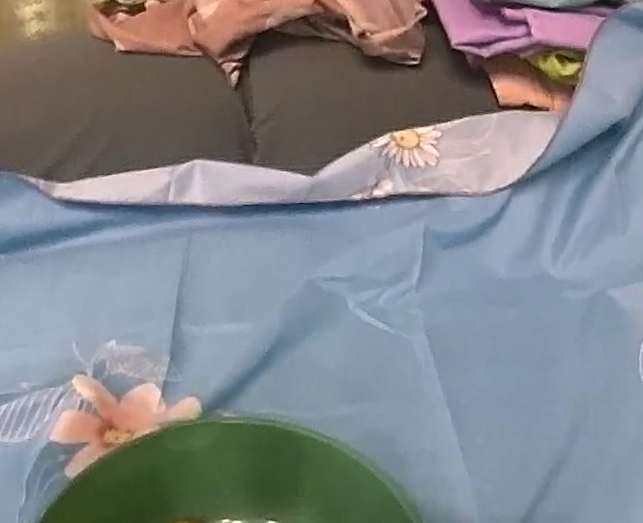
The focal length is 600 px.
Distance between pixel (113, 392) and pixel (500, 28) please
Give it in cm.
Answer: 51.7
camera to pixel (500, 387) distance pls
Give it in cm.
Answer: 45.0
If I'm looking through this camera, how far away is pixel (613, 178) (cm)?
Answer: 57.7
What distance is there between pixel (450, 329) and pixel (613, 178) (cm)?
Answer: 26.2
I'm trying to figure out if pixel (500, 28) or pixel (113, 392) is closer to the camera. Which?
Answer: pixel (113, 392)
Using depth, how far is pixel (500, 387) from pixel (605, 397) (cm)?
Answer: 9.7
